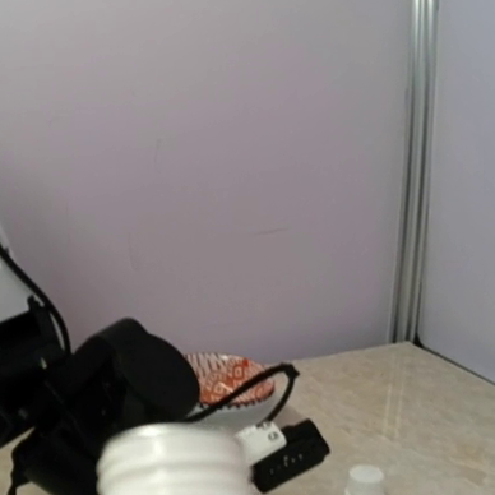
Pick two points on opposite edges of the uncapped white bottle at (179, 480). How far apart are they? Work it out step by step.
Physical size ~ 2.2 cm
Endpoints: (98, 480), (250, 480)
Size in pixels = 250 - 98 = 152 px
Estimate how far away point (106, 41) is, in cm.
76.5
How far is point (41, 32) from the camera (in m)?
0.736
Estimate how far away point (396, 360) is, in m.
0.888
